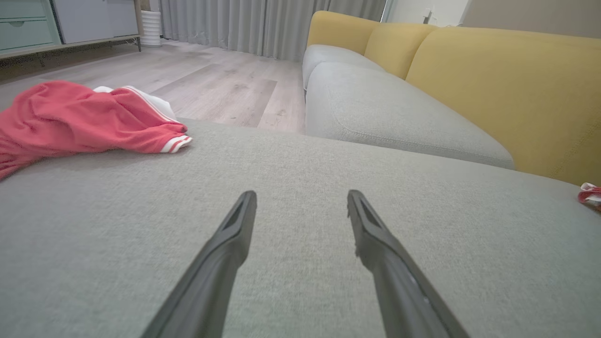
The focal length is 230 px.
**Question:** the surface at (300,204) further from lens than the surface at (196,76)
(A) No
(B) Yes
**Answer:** (A) No

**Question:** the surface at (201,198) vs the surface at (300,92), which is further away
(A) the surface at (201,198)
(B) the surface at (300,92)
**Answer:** (B) the surface at (300,92)

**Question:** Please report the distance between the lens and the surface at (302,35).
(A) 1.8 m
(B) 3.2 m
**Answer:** (B) 3.2 m

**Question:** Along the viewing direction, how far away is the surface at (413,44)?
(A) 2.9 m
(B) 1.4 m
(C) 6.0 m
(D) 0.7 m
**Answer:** (B) 1.4 m

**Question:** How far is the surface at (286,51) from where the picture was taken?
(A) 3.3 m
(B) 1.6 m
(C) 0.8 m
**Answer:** (A) 3.3 m

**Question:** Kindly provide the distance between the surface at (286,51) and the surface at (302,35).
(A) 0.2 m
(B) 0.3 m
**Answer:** (B) 0.3 m

